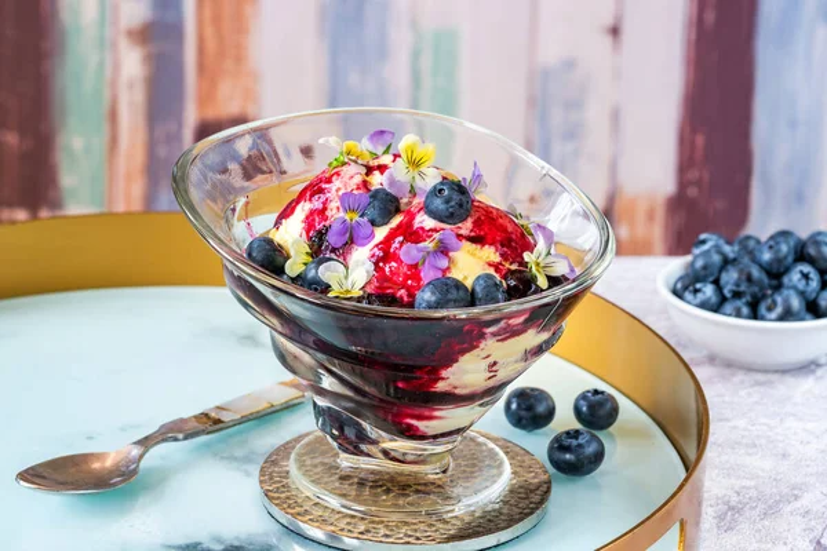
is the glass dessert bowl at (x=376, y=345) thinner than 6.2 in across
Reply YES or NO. YES.
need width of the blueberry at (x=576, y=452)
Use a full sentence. The physical width of the blueberry at (x=576, y=452) comes out to 0.6 in.
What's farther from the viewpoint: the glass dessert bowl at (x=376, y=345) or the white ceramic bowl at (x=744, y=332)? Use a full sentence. Out of the glass dessert bowl at (x=376, y=345) and the white ceramic bowl at (x=744, y=332), the one further from the camera is the white ceramic bowl.
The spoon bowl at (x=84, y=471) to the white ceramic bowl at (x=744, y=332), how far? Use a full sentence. The direct distance between the spoon bowl at (x=84, y=471) and the white ceramic bowl at (x=744, y=332) works out to 9.0 in.
